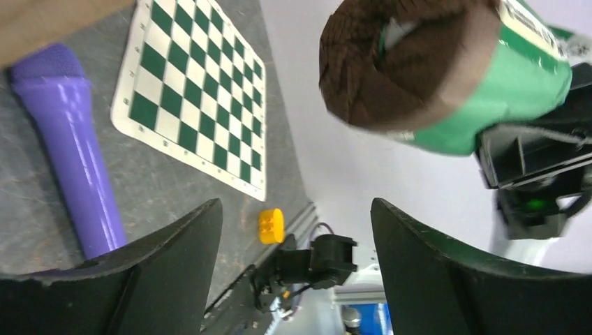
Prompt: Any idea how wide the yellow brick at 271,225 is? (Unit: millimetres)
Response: 51 mm, roughly.

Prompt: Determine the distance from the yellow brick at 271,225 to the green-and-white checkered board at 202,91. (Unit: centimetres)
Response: Best guess: 25.9 cm.

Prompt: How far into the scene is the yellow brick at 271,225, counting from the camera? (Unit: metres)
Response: I'd say 0.551 m.

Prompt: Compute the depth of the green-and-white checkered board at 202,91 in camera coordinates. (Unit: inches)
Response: The depth is 18.4 in.

